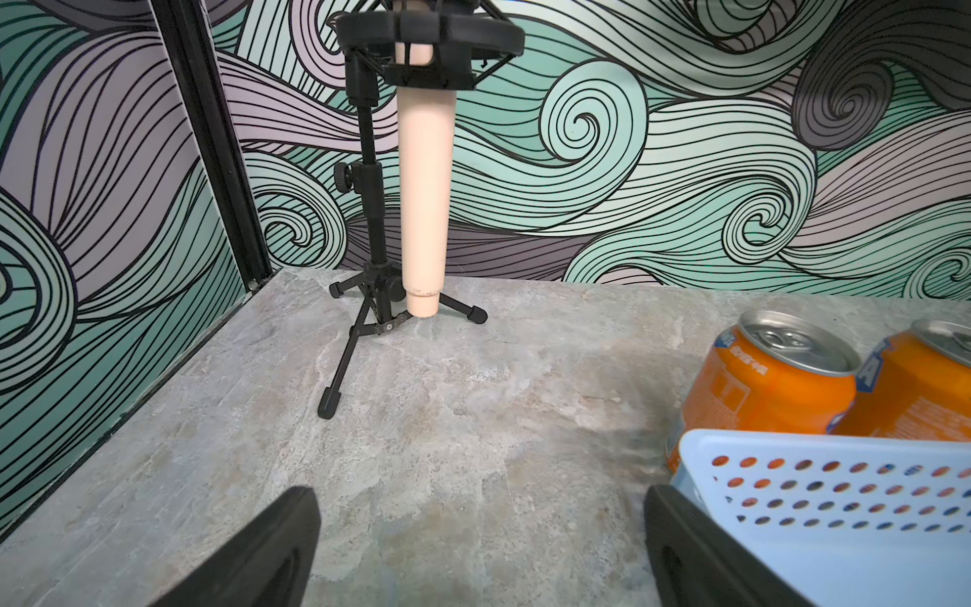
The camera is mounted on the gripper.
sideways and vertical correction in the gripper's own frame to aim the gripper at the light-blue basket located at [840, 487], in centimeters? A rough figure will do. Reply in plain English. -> The sideways and vertical offset from the gripper's axis to the light-blue basket located at [840, 487] is 20 centimeters to the right and 8 centimeters down.
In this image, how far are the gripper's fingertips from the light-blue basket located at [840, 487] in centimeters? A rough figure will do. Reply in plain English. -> About 22 centimeters from the light-blue basket located at [840, 487].
